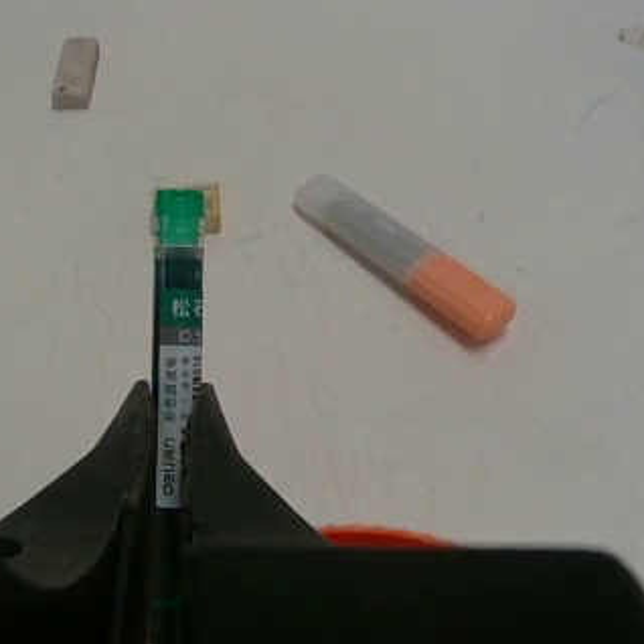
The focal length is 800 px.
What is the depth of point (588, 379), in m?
0.325
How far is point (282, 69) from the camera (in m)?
0.468
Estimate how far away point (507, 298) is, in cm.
33.3
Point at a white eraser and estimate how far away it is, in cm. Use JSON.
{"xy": [77, 69], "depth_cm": 46.1}
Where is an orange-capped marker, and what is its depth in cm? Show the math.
Position in the image: (401, 252)
Edges: (387, 279), (419, 236)
Size in the image = sqrt((419 - 387)^2 + (279 - 236)^2) = 54 px
Real size: about 2.4 cm
Depth = focal length * real size / size in the image = 800 * 2.4 / 54 = 35.6 cm
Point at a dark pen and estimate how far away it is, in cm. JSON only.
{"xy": [173, 306], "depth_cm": 14.2}
